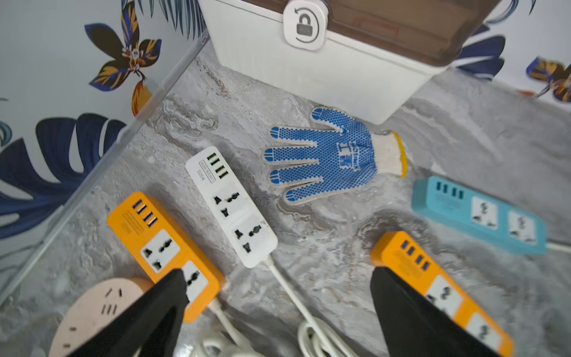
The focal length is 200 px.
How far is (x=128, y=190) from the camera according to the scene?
0.942 feet

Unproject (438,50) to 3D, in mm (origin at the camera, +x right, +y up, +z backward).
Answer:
(169, 119, -214)

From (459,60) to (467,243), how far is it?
1.097 feet

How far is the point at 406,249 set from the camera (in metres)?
0.253

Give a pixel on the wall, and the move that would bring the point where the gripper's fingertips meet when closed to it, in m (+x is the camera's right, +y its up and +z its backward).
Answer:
(130, 117), offset (-0.268, 0.137, -0.259)

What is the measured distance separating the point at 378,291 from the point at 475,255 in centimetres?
30.9

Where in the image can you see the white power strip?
(231, 206)

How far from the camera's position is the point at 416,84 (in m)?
0.243

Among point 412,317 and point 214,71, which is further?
point 214,71

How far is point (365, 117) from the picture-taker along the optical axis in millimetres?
328

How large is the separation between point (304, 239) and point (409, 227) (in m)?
0.158

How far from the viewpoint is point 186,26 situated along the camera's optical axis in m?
0.397

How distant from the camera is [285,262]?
26.7cm

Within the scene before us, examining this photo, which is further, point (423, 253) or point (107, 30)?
point (107, 30)

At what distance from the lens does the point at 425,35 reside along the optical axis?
20.7cm

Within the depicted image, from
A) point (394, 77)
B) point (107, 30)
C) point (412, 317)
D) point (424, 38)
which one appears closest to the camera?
point (412, 317)

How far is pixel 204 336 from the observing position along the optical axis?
23.4cm

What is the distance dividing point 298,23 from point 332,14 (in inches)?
1.44

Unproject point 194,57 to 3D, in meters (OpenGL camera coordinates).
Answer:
(-0.169, 0.203, -0.387)
